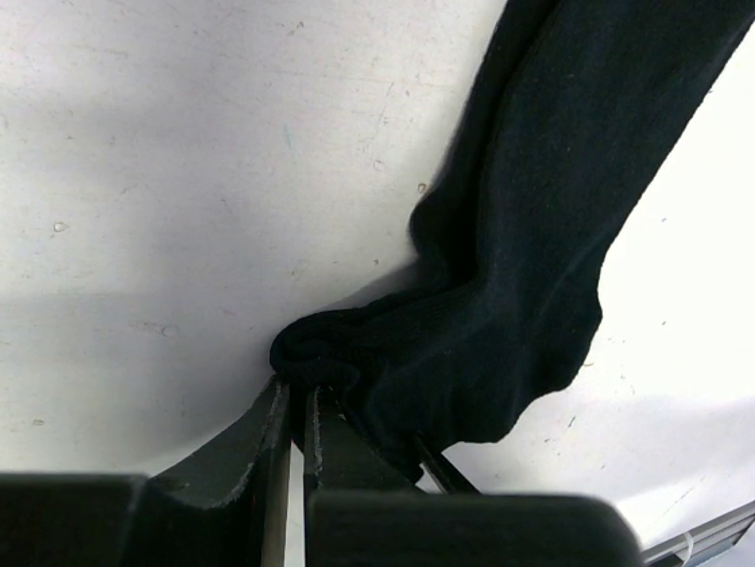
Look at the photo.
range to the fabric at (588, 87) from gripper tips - 11.4 centimeters
